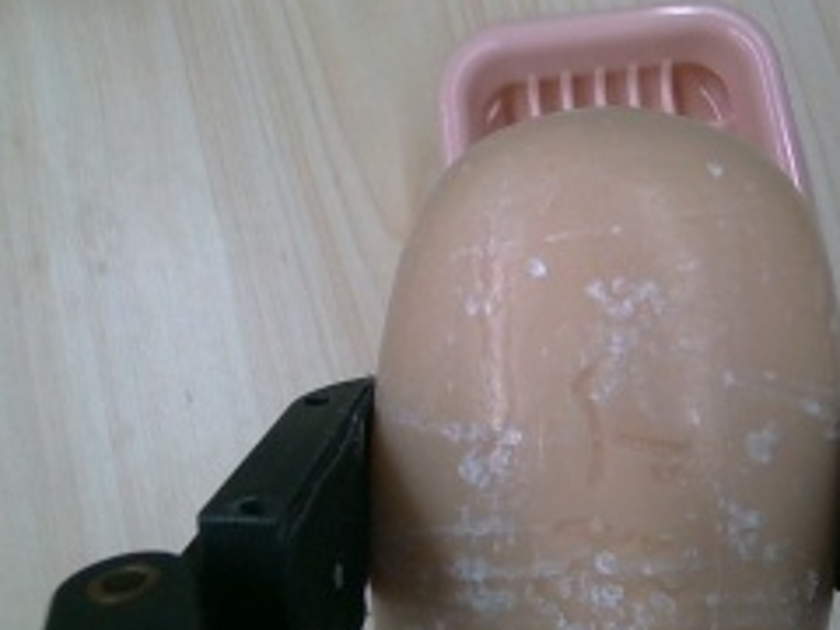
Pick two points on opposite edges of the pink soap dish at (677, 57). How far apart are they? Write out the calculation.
Actual span: about 8.3 cm
Opposite edges: (446, 73), (785, 100)
Apparent span = sqrt((785 - 446)^2 + (100 - 73)^2) = 340 px
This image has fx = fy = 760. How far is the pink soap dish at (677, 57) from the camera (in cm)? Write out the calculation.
Distance = focal length * actual span / apparent span = 760 * 8.3 / 340 = 18.6 cm
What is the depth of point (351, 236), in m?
0.212
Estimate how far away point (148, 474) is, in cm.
20.3
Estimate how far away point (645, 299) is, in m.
0.071
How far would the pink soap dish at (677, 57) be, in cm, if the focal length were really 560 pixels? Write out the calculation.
Distance = focal length * actual span / apparent span = 560 * 8.3 / 340 = 13.7 cm
